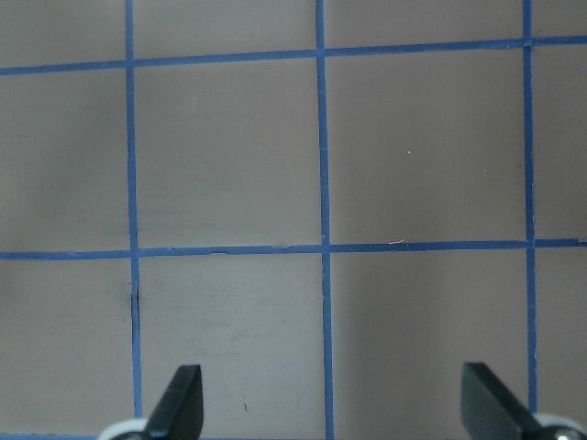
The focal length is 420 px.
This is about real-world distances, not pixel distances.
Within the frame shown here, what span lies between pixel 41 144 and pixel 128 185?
0.128 m

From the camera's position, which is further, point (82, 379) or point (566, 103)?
point (82, 379)

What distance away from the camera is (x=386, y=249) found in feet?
1.675

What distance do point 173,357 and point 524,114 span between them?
516mm

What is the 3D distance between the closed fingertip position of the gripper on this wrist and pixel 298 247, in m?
0.359

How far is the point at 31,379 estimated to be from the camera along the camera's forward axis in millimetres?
545

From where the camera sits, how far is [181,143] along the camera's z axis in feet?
1.737

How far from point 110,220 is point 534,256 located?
0.518 m

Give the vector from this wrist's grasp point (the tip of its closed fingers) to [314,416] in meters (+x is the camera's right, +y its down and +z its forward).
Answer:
(0.008, 0.183, 0.357)

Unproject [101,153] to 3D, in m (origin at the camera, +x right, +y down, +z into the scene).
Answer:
(-0.249, -0.083, 0.537)

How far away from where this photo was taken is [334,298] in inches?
20.30

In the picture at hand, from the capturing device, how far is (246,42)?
523 millimetres

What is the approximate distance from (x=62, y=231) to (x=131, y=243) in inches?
3.64

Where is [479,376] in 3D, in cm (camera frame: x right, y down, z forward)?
(5.7, 5.0, 13.4)

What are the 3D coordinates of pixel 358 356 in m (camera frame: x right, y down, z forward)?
(0.073, 0.166, 0.513)

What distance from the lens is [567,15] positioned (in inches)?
19.41

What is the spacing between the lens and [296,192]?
1.702 feet

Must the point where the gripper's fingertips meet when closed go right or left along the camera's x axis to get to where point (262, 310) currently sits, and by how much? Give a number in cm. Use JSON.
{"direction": "left", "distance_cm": 5.5}

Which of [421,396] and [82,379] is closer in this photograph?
[421,396]

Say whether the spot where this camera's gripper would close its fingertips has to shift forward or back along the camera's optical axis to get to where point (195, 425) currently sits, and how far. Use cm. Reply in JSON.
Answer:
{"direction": "back", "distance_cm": 2.4}

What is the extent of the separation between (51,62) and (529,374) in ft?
2.309

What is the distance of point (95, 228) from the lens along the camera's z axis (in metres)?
0.538

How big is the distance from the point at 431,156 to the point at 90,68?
0.440 metres

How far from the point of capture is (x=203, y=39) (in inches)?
20.74
